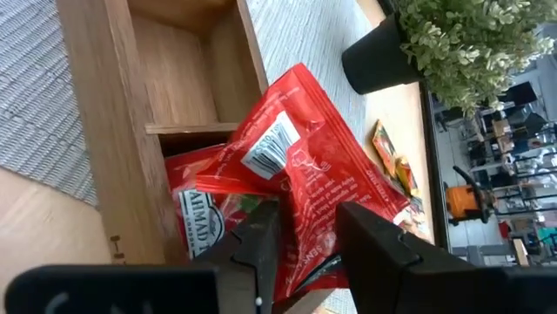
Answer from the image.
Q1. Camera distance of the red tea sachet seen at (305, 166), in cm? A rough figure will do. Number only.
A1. 10

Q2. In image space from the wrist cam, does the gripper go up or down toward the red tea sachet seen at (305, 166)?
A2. up

